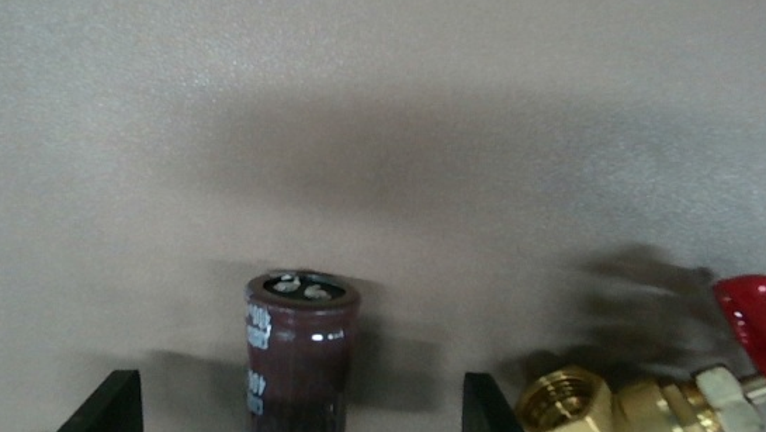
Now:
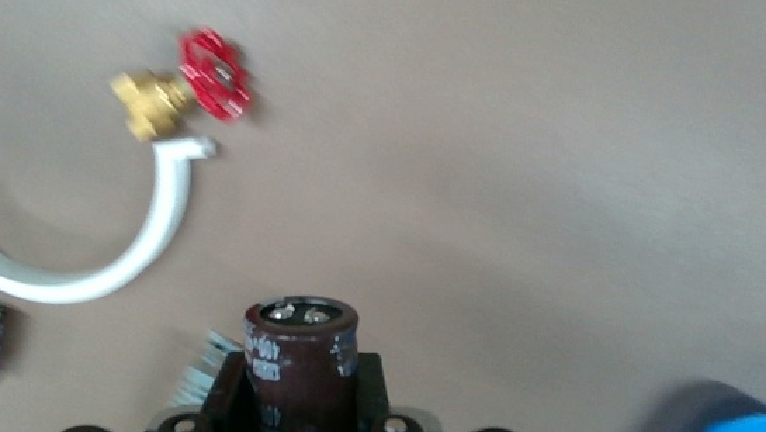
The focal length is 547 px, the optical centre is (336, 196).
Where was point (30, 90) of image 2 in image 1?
out of view
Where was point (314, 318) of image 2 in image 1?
moved
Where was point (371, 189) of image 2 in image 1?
out of view
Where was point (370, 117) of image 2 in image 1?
out of view
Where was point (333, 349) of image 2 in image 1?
moved
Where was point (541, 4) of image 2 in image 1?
out of view
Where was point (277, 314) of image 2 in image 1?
moved
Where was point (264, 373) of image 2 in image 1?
moved
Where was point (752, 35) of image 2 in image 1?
out of view
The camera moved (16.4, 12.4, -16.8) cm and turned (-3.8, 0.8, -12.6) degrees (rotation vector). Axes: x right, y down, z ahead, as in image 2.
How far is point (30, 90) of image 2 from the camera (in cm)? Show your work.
Same point in image 1: out of view, so can't triangulate
Estimated depth ~ 33.4 cm
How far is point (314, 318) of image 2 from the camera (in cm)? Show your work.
Same point in image 1: it moved, so can't triangulate
Estimated depth ~ 13.8 cm
